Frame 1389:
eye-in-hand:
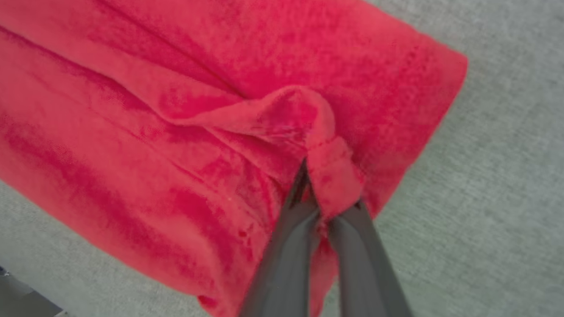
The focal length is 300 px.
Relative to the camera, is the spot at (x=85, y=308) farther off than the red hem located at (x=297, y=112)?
Yes.
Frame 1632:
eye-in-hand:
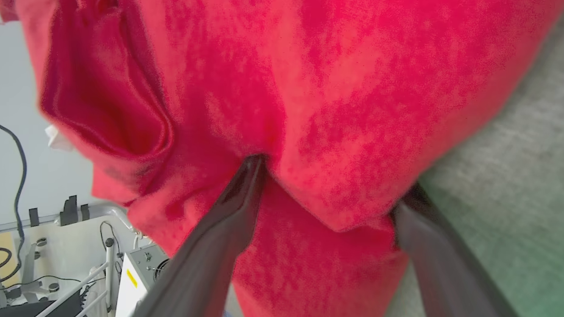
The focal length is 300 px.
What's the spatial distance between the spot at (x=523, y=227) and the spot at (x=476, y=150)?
It comes to 2 centimetres.
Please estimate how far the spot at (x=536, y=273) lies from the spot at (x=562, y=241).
That's roughly 1 centimetre.
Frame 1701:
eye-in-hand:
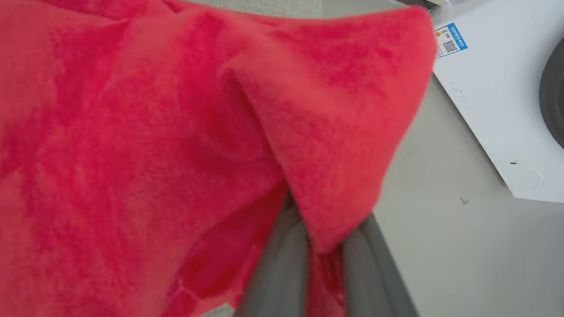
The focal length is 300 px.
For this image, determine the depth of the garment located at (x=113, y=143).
The garment located at (x=113, y=143) sits about 13 centimetres away.
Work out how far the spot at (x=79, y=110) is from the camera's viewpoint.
Estimated at 13 centimetres.
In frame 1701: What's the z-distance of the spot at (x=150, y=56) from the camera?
Roughly 13 centimetres.
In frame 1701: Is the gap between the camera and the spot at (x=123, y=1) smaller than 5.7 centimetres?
No.
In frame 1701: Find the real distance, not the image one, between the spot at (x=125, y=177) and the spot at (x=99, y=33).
approx 6 centimetres
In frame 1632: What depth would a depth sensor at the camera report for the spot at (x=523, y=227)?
Looks like 6 centimetres.
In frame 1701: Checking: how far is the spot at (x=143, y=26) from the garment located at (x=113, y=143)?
Roughly 5 centimetres in a straight line.
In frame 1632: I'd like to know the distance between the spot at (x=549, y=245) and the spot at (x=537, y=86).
My estimate is 3 centimetres.
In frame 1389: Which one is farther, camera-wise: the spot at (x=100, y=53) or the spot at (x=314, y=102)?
It would be the spot at (x=100, y=53).
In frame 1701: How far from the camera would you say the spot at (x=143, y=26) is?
It's about 13 centimetres away.
